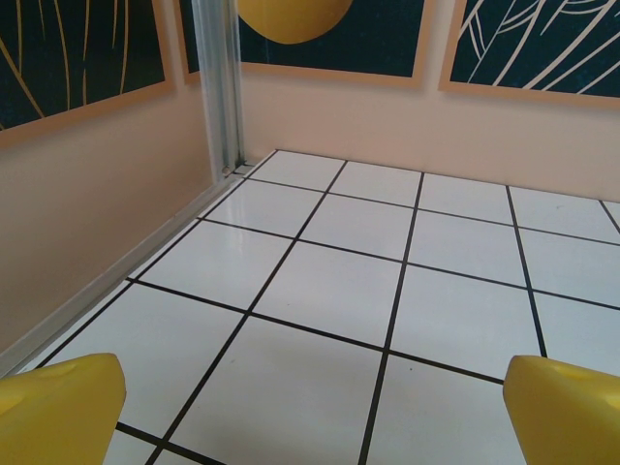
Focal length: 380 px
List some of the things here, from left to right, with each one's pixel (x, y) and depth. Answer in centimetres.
framed dark green picture: [63, 63], 30.2 cm
framed dark green picture: [185, 25], 43.0 cm
framed dark green picture: [381, 42], 42.9 cm
framed dark green picture: [547, 50], 38.4 cm

